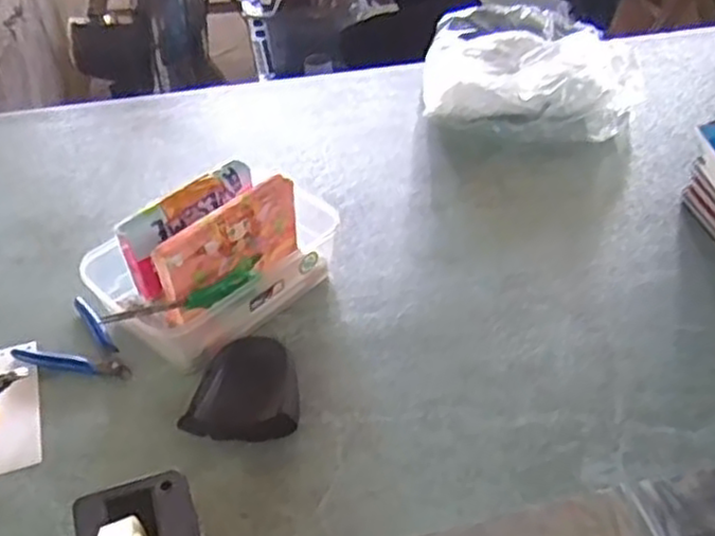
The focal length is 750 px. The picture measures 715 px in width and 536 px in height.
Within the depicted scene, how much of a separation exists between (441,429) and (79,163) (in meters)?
0.637

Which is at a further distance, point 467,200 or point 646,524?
point 467,200

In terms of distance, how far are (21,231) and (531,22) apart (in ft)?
2.460

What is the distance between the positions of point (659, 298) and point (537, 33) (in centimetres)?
50.0

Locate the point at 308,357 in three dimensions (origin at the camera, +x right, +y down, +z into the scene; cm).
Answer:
(-4.7, 8.6, 70.6)

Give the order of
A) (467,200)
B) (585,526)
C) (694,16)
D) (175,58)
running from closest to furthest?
(585,526)
(467,200)
(175,58)
(694,16)

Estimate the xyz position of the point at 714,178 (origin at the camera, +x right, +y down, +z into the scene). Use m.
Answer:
(0.370, -0.092, 0.783)

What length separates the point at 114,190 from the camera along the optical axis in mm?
947

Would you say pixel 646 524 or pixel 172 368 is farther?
pixel 172 368

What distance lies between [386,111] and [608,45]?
32.4 cm

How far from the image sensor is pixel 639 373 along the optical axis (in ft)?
2.268

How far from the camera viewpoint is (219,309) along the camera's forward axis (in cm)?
69.3

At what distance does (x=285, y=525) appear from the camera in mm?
574

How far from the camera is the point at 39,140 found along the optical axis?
105.4 cm

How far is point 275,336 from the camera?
723 millimetres

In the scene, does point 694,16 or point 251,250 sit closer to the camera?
point 251,250

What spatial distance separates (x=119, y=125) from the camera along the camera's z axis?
107.1 centimetres

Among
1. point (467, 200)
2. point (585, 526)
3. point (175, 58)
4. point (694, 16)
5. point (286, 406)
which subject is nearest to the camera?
point (585, 526)

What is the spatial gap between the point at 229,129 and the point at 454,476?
61.1cm

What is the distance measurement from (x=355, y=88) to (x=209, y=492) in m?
0.683

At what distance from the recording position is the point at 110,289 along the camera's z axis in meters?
0.759

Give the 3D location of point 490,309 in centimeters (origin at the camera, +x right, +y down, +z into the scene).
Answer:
(13.5, 4.4, 75.9)

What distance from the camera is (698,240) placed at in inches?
32.16
